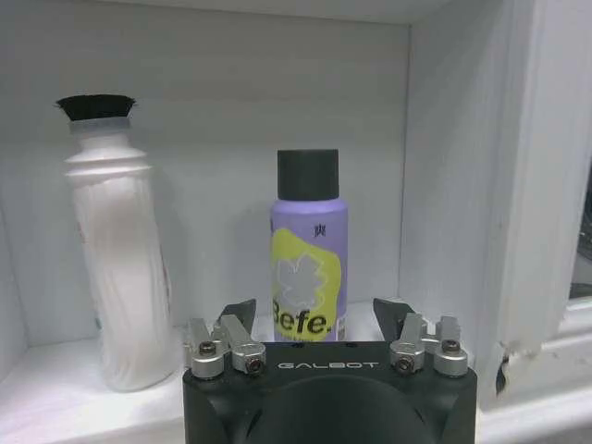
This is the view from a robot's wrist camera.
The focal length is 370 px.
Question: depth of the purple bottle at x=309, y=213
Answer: approx. 7.6 inches

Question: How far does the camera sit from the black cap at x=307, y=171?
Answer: approx. 7.5 inches

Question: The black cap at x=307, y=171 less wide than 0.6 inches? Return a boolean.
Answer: false

